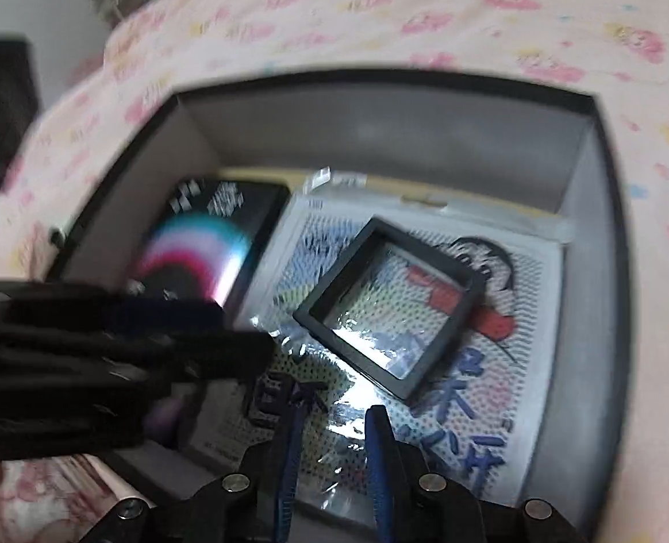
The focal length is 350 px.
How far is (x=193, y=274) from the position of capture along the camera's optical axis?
21.6 cm

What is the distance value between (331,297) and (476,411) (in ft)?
0.299

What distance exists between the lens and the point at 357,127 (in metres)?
0.226

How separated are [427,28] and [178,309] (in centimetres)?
46.8

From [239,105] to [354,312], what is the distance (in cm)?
17.3

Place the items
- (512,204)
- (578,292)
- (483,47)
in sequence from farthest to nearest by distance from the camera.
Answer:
(483,47), (512,204), (578,292)

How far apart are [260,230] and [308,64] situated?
9.95 inches

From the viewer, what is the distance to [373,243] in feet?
0.633

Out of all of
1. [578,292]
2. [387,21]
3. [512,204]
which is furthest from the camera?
[387,21]

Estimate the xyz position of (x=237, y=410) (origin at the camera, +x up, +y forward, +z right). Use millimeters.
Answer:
(-71, 169, -51)

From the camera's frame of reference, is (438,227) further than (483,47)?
No

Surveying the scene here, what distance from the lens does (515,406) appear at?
5.43 inches

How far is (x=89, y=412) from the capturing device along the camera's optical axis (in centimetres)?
5.8

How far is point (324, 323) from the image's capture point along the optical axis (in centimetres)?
18.1

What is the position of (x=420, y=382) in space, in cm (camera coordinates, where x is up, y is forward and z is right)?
(-5.0, 15.2, 4.0)

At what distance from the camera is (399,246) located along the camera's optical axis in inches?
7.52

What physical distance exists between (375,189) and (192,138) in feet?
0.531

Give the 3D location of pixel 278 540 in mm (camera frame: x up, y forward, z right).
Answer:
(-55, 57, -12)

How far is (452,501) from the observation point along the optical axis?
0.209ft

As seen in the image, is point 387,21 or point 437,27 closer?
point 437,27

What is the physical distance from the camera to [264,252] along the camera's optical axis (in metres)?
0.213

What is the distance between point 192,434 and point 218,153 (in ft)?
0.772
